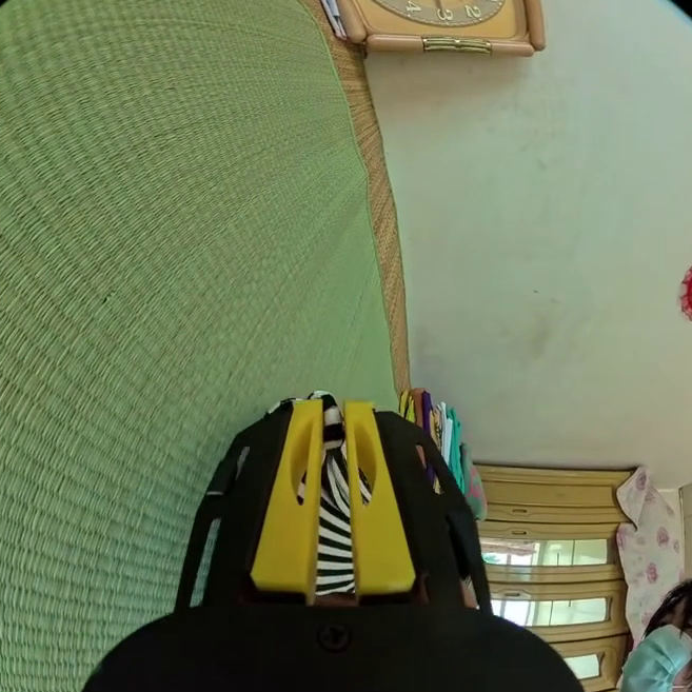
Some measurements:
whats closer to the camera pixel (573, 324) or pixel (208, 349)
Should be pixel (208, 349).
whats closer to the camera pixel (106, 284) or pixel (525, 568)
Should be pixel (106, 284).
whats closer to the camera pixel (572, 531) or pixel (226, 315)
Should be pixel (226, 315).
